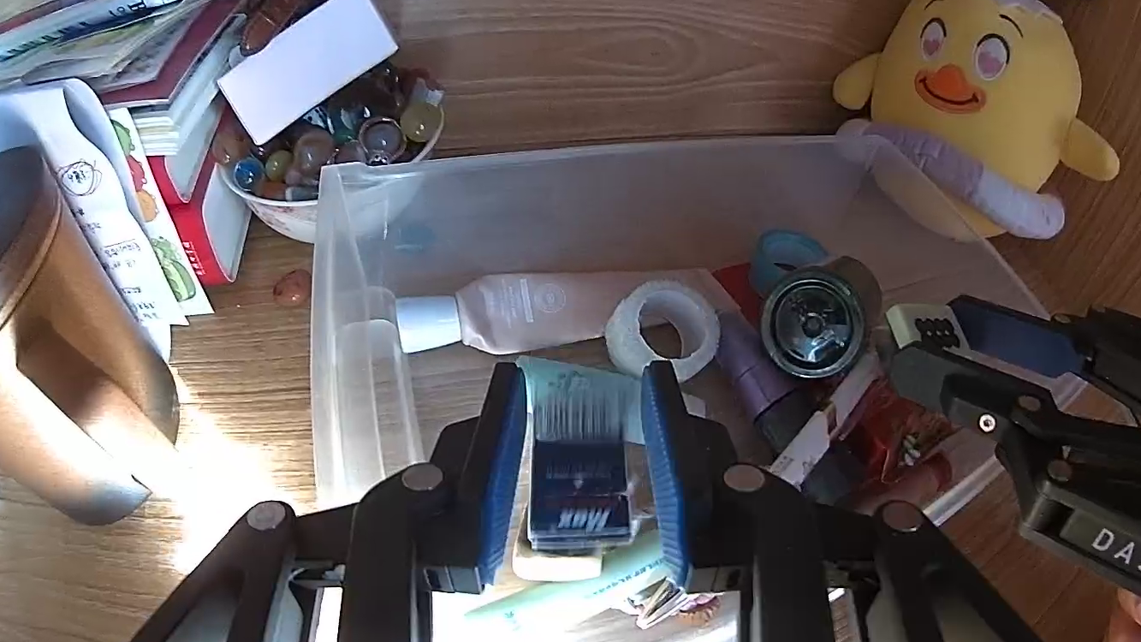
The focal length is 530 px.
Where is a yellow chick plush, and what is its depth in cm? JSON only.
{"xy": [974, 85], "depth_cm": 23.5}
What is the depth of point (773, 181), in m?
0.227
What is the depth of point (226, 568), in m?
0.052
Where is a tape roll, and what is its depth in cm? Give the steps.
Pixel: (670, 300)
Edge pixels: (608, 322), (719, 337)
Size in pixels = √((719 - 608)² + (337 - 322)²) = 112 px
Real size ≈ 4.2 cm
Depth = focal length · real size / size in pixels = 530 · 4.2 / 112 = 19.9 cm
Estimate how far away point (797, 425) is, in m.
0.167
